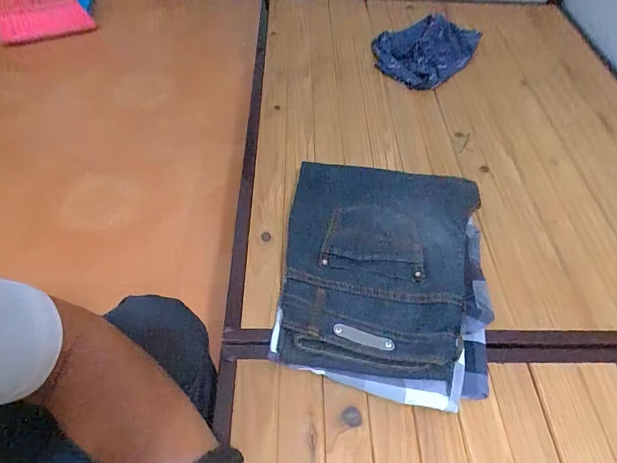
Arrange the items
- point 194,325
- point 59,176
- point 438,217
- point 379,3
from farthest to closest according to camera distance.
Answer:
1. point 59,176
2. point 379,3
3. point 438,217
4. point 194,325

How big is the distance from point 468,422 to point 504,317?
5.80 inches

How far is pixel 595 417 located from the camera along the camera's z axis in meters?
0.46

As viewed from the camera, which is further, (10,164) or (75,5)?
(75,5)

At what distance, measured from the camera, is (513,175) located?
685mm

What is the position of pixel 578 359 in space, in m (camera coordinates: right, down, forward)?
(0.333, 0.158, 0.495)

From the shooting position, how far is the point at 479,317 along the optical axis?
0.48m

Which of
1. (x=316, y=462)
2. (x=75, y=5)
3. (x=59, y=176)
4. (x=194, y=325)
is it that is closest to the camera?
(x=316, y=462)

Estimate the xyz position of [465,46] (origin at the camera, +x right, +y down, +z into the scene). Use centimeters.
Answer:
(36.4, -42.9, 93.1)

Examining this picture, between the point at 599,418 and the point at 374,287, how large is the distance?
0.962 ft

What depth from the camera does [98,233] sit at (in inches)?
46.70

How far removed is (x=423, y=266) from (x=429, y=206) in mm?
109

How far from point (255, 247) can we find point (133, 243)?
2.649 feet

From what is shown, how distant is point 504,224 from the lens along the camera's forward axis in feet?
2.01

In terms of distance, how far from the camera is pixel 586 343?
509 millimetres

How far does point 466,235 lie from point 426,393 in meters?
0.24

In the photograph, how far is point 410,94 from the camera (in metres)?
0.90

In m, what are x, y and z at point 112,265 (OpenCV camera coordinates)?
(-0.598, 0.104, 1.229)

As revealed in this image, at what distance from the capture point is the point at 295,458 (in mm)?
413

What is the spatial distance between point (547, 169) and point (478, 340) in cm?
37.0

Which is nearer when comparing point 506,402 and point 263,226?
point 506,402

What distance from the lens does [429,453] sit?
41.7 centimetres

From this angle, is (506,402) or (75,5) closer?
(506,402)
